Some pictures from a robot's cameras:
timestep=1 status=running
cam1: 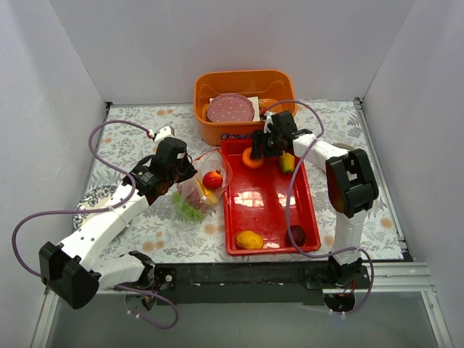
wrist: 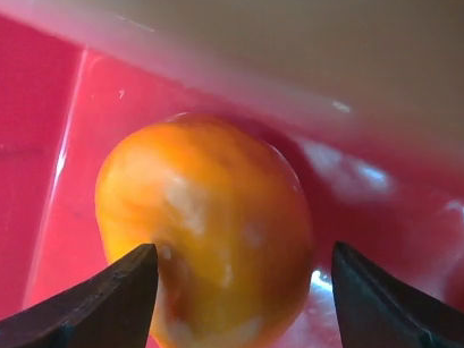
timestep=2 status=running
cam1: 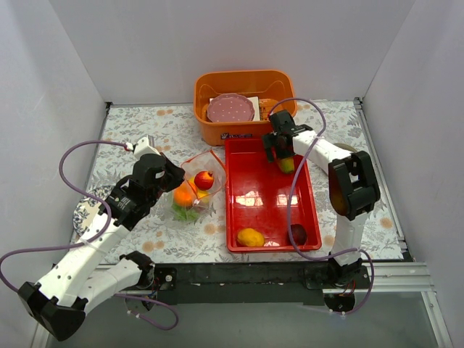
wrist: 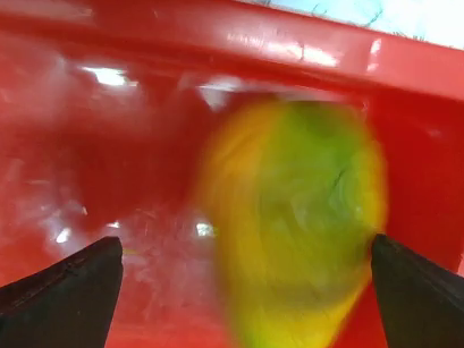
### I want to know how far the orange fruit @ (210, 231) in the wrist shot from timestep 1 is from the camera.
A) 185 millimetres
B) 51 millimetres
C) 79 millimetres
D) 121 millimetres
D

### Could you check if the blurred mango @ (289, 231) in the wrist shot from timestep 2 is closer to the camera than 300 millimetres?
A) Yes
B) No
A

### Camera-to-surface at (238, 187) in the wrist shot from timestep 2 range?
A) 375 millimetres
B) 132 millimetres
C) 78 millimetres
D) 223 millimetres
B

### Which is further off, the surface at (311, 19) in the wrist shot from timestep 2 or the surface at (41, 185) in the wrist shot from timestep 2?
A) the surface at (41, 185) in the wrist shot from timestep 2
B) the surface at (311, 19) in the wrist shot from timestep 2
A

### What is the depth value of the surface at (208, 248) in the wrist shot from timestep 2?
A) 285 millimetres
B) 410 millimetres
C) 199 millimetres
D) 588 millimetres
C

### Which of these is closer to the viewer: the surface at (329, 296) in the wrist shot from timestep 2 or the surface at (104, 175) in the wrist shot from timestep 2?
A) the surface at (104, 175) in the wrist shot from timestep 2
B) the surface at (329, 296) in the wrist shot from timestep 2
B

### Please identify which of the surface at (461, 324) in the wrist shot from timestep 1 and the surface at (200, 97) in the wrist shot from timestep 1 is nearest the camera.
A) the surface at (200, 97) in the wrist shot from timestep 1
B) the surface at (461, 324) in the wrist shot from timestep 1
B

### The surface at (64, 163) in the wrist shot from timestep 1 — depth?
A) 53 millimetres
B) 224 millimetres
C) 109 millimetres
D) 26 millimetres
B

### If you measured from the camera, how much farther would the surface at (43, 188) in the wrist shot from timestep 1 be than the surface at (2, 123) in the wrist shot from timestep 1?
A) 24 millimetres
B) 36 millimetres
B

